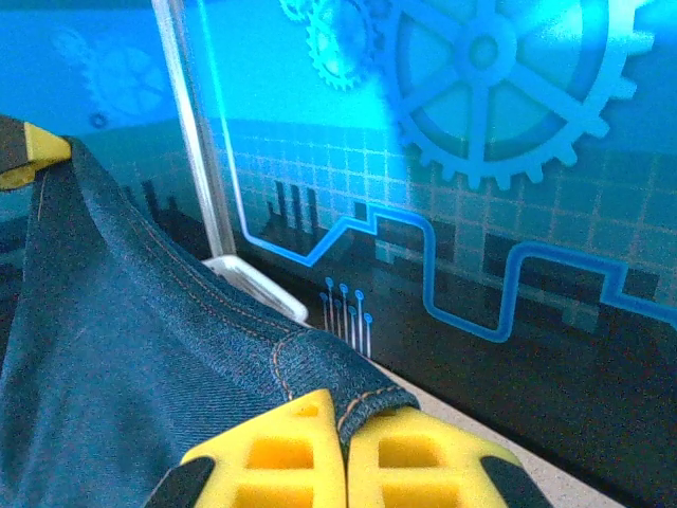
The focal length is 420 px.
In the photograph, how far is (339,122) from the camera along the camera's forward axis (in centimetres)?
59.8

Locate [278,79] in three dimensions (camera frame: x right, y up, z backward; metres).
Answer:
(-0.098, 0.283, -0.656)

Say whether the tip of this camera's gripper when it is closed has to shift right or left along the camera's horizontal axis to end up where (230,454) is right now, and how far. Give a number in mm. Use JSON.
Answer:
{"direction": "left", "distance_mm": 18}

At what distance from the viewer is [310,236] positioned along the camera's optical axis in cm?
74.7

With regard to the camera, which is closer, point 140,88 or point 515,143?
point 515,143

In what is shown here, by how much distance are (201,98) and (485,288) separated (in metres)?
0.658

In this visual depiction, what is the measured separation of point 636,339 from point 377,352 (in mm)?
398

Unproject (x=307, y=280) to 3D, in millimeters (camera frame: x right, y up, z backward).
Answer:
(-63, -44, -803)

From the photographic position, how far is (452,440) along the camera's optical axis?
0.067 metres

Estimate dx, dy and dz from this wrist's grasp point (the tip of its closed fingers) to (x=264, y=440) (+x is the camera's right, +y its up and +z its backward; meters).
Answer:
(-0.014, 0.003, 0.023)

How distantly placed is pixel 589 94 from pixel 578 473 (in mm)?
450

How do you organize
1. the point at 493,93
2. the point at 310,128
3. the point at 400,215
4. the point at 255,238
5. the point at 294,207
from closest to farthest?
the point at 493,93, the point at 400,215, the point at 310,128, the point at 294,207, the point at 255,238

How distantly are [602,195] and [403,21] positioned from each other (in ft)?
0.943

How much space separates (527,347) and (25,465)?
1.644 feet

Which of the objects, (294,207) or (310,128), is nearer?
(310,128)

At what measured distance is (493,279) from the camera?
20.09 inches

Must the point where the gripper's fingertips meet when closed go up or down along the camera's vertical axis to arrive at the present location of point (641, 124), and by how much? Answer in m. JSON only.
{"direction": "up", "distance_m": 0.149}

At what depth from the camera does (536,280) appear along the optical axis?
0.470 m

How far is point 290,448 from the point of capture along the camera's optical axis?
72 mm

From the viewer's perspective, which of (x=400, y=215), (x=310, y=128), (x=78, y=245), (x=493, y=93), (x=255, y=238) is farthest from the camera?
(x=255, y=238)

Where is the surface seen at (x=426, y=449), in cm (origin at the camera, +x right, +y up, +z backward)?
(1.5, -3.3, -7.1)

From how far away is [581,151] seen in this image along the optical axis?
39.2 centimetres

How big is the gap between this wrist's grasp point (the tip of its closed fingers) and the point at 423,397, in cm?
60.4

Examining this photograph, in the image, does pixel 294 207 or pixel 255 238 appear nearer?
pixel 294 207

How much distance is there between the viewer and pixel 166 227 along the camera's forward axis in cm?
87.9

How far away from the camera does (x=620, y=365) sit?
435mm

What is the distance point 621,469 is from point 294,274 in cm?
58.5
